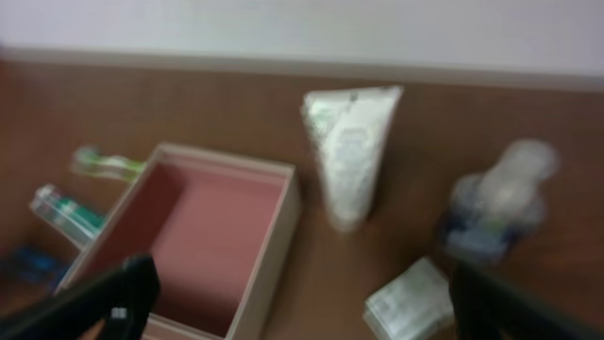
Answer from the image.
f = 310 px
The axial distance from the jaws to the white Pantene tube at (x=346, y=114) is 7.1 in.
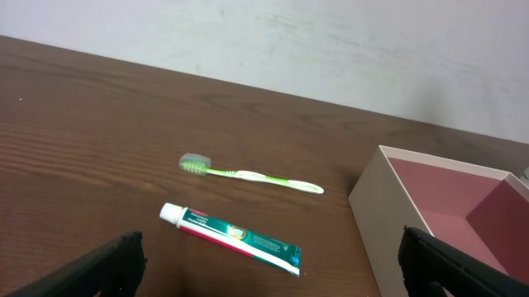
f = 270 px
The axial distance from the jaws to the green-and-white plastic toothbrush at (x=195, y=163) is 8.7 in.
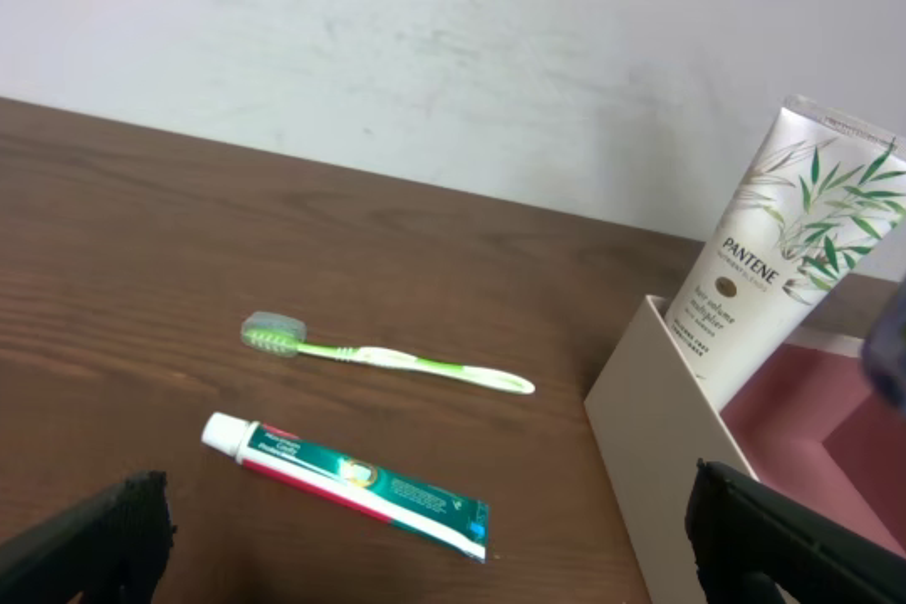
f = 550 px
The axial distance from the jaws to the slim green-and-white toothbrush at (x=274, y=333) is 8.7 in.
